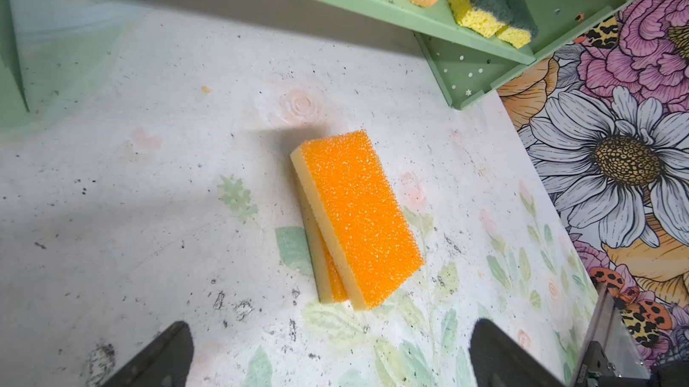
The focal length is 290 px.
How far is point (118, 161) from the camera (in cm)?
16.9
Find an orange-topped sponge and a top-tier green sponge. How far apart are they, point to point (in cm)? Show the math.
Orange-topped sponge: at (367, 235), depth: about 20.4 cm
Top-tier green sponge: at (489, 8), depth: about 22.4 cm
Gap in the image plane: about 18.9 cm
Depth gap = 22.4 - 20.4 = 2.0 cm
Distance = sqrt(gap in the image plane^2 + depth gap^2) = sqrt(18.9^2 + 2.0^2) = 19.0 cm
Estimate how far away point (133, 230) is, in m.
0.16
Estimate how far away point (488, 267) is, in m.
0.36
